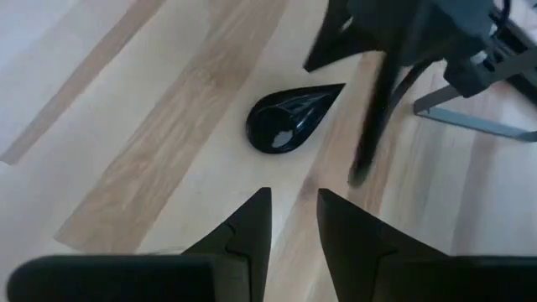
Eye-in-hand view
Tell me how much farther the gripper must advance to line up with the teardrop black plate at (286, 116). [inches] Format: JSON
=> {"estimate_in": 4.9}
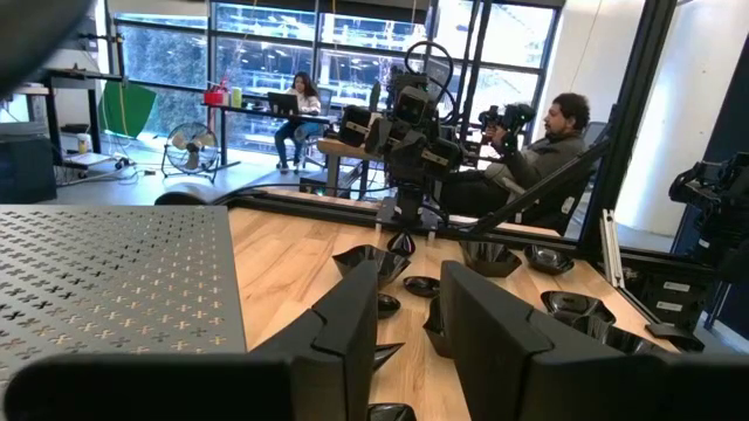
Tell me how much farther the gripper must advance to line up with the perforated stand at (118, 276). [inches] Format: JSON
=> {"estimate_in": 3.8}
